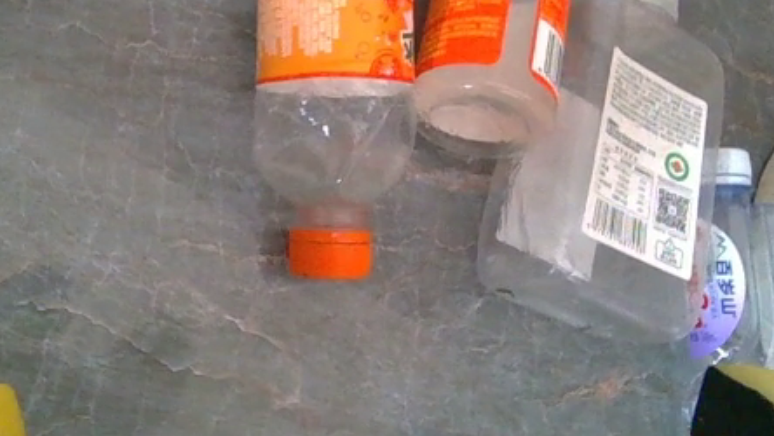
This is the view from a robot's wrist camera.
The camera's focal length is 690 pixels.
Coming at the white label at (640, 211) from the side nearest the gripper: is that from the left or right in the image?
Left.
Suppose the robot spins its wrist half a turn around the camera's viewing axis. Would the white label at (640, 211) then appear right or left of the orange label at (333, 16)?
Left.
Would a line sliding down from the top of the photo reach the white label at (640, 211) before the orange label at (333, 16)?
No.
